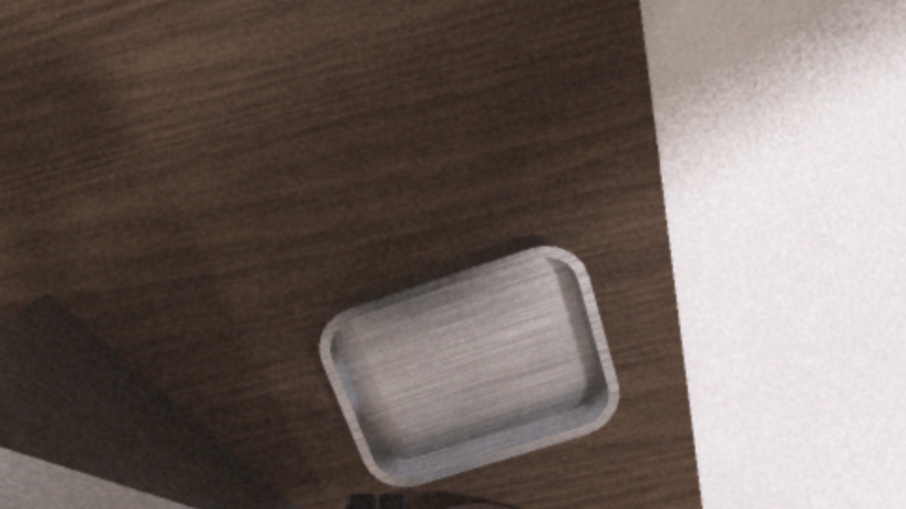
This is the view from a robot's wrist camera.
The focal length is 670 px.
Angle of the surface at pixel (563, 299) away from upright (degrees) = 89
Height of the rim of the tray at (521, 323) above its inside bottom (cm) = 1.2
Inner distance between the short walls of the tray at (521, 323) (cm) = 8.1
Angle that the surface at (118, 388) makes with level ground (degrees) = 90
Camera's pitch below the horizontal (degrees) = 74
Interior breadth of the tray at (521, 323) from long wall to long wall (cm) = 6.1
